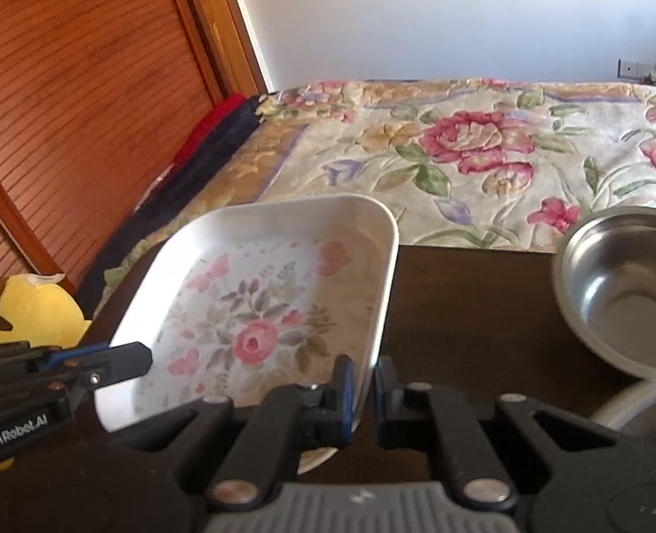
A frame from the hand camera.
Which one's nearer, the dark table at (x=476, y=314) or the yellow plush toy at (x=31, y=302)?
dark table

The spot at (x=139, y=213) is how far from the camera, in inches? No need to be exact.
35

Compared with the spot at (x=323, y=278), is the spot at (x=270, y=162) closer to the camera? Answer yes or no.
no

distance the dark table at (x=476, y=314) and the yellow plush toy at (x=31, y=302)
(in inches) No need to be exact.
26

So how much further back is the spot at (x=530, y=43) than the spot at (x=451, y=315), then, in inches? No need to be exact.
48

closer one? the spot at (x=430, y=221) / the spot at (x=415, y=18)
spot at (x=430, y=221)

